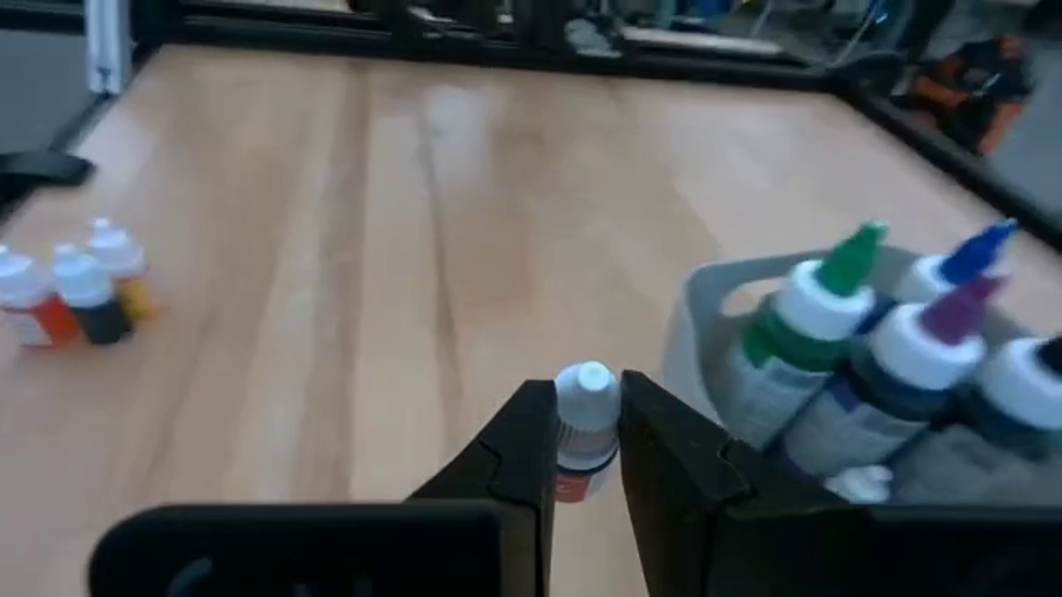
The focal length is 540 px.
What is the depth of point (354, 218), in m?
0.34
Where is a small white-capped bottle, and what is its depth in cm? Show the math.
Location: (116, 249)
Edge pixels: (99, 219), (153, 312)
Size in the image = √((153 − 99)² + (312 − 219)²) = 108 px
Physical size ≈ 4.8 cm
Distance from the camera = focal length × physical size ÷ size in the image = 540 × 4.8 ÷ 108 = 24.0 cm
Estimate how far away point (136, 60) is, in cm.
43.8
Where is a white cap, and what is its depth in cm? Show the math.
Location: (1019, 383)
Edge pixels: (1018, 339), (1018, 422)
Size in the image = 422 − 339 = 83 px
Physical size ≈ 2.7 cm
Distance from the camera = focal length × physical size ÷ size in the image = 540 × 2.7 ÷ 83 = 17.6 cm
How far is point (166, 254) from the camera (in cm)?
28.8
